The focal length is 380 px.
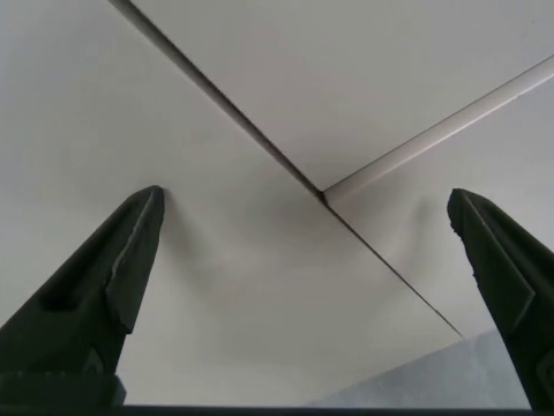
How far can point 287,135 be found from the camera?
123 millimetres

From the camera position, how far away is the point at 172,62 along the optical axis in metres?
0.10

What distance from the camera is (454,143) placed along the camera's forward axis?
0.487 feet

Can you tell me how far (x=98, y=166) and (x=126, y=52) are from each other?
38mm

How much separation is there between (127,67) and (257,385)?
11.21 inches

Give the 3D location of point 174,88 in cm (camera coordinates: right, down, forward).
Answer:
(-2.8, -3.2, 10.2)

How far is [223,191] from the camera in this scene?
0.449 ft

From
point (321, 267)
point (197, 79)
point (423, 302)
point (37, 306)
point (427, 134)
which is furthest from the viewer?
point (423, 302)

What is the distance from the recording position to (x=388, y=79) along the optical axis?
114 millimetres

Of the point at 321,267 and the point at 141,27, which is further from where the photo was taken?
the point at 321,267

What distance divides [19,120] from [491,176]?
0.599 ft

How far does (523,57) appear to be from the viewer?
125 mm

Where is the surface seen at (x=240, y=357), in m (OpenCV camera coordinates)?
(-0.025, 0.104, 0.263)

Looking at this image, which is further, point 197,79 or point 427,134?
point 427,134

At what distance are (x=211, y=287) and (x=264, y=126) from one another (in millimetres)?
97

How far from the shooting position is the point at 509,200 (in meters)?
0.20

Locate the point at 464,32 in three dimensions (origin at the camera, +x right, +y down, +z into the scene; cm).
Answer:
(5.5, -5.2, 11.0)

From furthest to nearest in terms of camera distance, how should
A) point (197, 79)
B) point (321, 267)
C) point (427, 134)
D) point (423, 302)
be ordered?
point (423, 302) > point (321, 267) > point (427, 134) > point (197, 79)

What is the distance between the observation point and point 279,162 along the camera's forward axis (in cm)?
13.4

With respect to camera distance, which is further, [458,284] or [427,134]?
[458,284]

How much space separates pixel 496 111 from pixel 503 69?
0.02 meters

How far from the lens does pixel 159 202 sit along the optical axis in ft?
0.42

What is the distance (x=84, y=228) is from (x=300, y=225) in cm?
8.4
